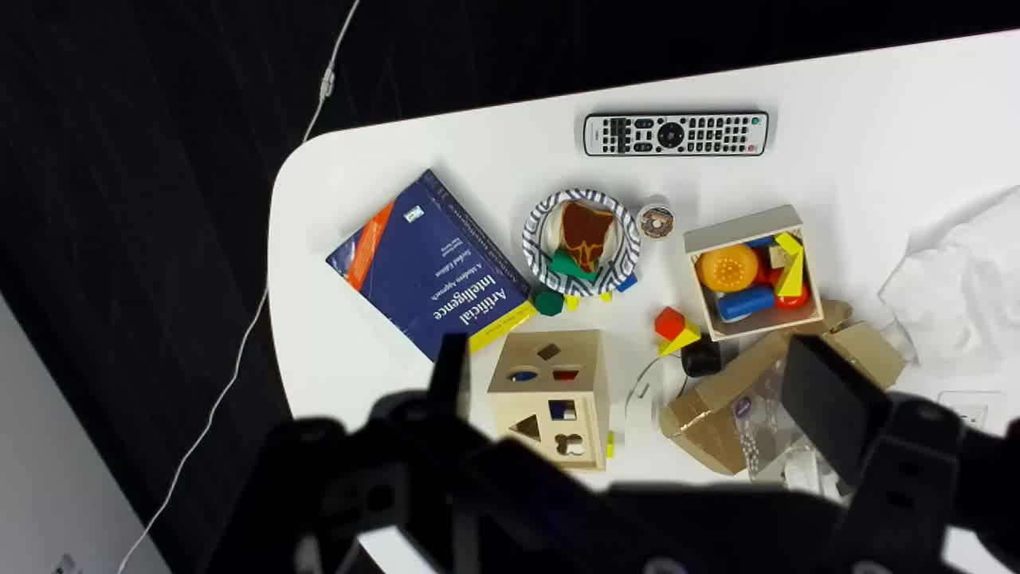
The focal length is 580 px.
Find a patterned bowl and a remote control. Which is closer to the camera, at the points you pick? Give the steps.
Patterned bowl: pixel (617, 268), depth ≈ 75.7 cm
Remote control: pixel (699, 132), depth ≈ 68.0 cm
Compare the depths: 68.0 < 75.7
Answer: remote control
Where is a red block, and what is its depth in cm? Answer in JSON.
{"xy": [671, 321], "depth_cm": 79.5}
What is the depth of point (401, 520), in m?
0.117
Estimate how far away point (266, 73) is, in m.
1.585
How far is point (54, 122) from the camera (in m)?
1.773
